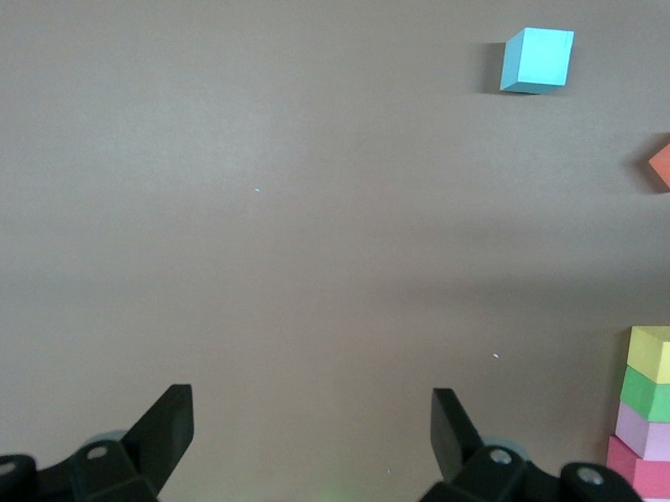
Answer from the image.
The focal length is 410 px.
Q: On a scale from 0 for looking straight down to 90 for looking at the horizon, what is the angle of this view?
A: Approx. 10 deg
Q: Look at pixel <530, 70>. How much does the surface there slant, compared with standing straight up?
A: Approx. 86 deg
